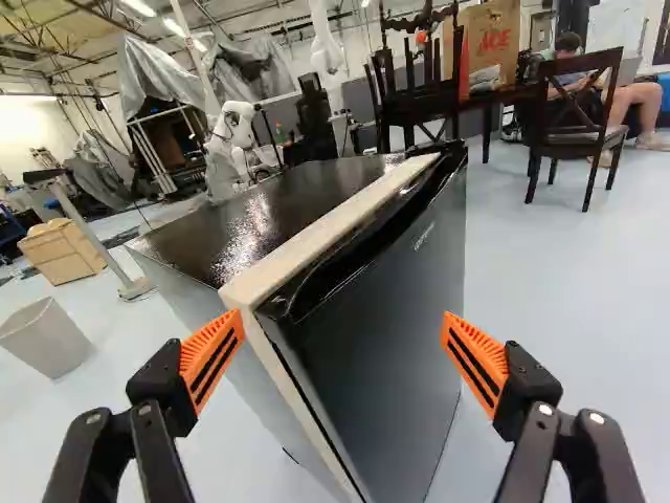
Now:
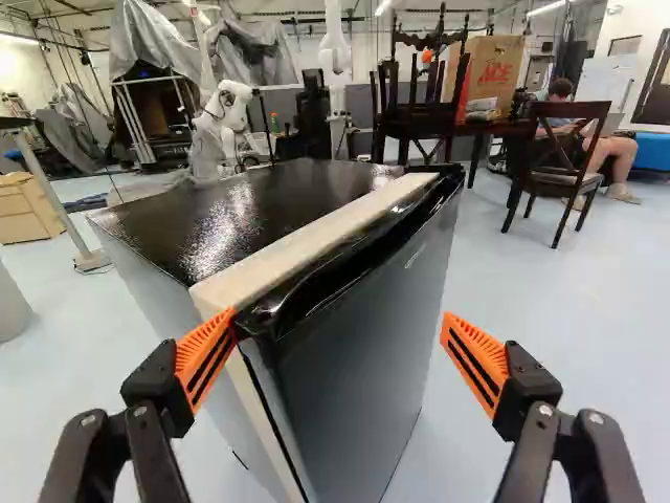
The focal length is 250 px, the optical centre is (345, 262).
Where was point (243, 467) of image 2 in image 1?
[294, 462]
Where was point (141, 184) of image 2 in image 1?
[168, 213]
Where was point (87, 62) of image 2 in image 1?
[101, 108]
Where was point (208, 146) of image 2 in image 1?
[222, 166]
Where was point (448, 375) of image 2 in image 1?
hidden
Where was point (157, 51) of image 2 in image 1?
[162, 86]
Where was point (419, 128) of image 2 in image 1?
[422, 111]
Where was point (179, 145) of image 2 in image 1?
[196, 170]
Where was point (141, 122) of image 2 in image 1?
[158, 155]
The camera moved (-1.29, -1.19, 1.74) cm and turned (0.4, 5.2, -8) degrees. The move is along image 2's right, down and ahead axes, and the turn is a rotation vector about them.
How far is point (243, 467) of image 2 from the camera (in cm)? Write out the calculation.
Same point in image 1: (294, 462)
Lens distortion: small
With the camera's turn undone = (294, 462) rotated by (-0.4, -5.2, 8) degrees = (241, 460)
Parallax in y = 460 - 467 = -7 px, too small to triangulate
Depth by eye ≈ 74.0 cm
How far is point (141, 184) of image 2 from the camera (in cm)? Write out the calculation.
Same point in image 1: (168, 213)
Lens distortion: small
With the camera's turn undone = (168, 213) rotated by (-0.4, -5.2, 8) degrees = (141, 184)
Parallax in x = 141 - 141 = 0 px, too small to triangulate
Depth by eye ≈ 374.2 cm
